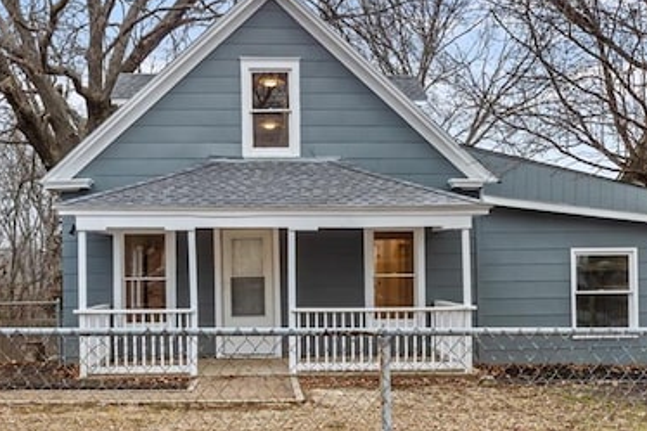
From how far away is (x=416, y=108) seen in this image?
12.4 m

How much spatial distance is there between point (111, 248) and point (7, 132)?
842 cm

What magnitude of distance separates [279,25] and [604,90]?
6.62 meters

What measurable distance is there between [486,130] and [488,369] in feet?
42.6

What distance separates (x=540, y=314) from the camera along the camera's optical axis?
40.4 feet

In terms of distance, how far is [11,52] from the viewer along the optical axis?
14.2 metres

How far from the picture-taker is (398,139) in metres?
12.4

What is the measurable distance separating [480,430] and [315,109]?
698 centimetres

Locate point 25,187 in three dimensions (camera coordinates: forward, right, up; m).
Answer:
(27.22, -12.39, 1.15)

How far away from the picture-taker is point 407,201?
418 inches

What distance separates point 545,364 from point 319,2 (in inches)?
382

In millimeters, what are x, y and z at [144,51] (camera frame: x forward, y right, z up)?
(17880, -4774, 4353)

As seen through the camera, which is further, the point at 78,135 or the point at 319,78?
the point at 78,135

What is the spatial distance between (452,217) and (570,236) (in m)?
3.03

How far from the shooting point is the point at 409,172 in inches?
488

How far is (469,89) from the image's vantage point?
73.9 ft

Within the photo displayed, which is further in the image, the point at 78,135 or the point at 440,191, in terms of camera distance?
the point at 78,135

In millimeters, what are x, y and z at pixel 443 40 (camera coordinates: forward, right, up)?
(23748, 4101, 5966)

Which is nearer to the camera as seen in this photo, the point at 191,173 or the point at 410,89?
the point at 191,173

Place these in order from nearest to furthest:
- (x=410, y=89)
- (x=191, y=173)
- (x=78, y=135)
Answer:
(x=191, y=173), (x=410, y=89), (x=78, y=135)

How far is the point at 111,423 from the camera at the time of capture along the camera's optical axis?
7269 millimetres

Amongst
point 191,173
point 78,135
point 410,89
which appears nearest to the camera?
point 191,173

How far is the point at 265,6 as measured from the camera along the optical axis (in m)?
12.4
